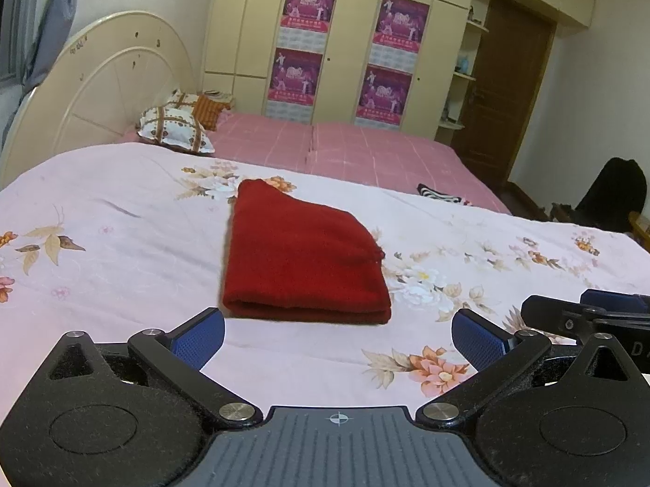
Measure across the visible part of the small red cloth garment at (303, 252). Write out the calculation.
True size ~ 21.9 cm
Edge pixels: (229, 247), (382, 258)
Apparent size = sqrt((382 - 229)**2 + (258 - 247)**2) = 153 px
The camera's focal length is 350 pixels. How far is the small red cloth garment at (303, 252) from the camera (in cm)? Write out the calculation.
Depth = focal length * true size / apparent size = 350 * 21.9 / 153 = 50.1 cm
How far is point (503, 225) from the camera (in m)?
0.82
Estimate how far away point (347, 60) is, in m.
2.58
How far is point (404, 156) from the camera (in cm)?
190.0
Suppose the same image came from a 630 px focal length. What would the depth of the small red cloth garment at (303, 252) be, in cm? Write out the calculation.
Depth = focal length * true size / apparent size = 630 * 21.9 / 153 = 90.2 cm
